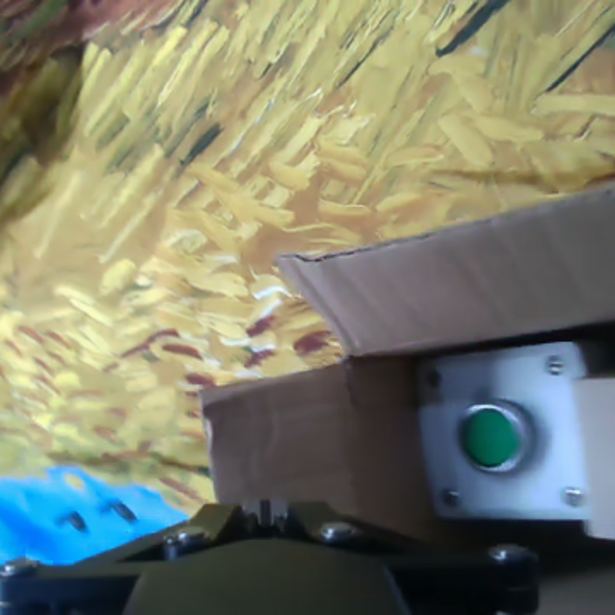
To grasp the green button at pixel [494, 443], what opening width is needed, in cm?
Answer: Roughly 2.3 centimeters.
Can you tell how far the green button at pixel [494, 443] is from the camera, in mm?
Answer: Roughly 309 millimeters.
